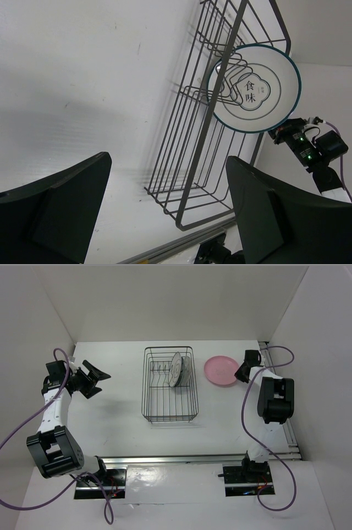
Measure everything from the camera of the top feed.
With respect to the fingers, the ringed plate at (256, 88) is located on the right.
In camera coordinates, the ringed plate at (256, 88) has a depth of 17 in.
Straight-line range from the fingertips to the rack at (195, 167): 7 in.
